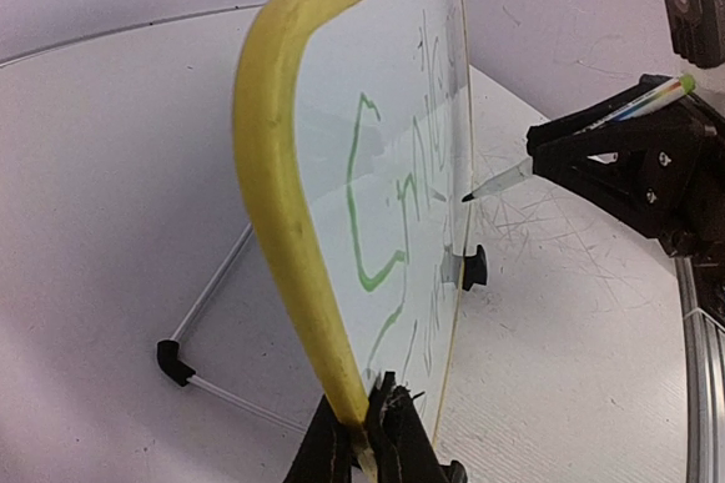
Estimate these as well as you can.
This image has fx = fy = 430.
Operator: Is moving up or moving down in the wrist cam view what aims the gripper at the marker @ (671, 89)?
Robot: up
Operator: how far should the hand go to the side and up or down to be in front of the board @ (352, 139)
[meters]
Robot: 0.003 left; 0.062 up
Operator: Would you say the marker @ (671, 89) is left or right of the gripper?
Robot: right
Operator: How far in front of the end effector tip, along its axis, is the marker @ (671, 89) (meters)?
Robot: 0.109
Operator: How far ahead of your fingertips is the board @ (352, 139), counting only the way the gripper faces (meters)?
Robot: 0.011
